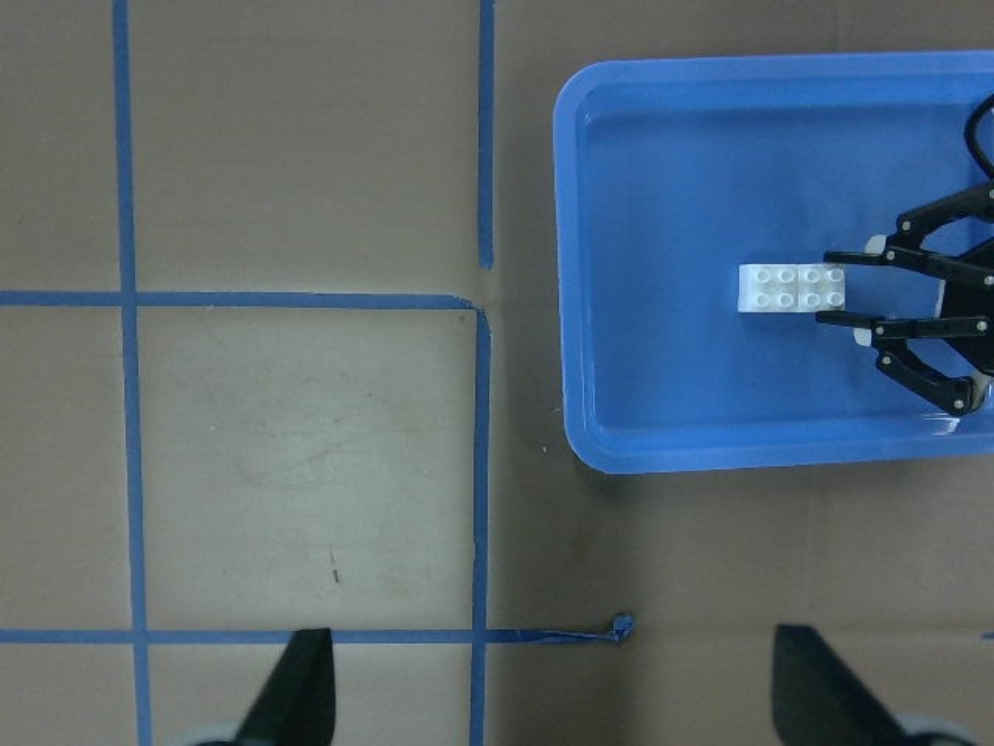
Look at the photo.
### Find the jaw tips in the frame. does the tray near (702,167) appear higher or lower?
Higher

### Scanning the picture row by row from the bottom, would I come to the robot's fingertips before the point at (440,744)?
No

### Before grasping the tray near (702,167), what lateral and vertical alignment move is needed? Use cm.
Right 12.6cm, then up 16.5cm

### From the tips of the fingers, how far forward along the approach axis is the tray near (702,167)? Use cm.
35.2cm

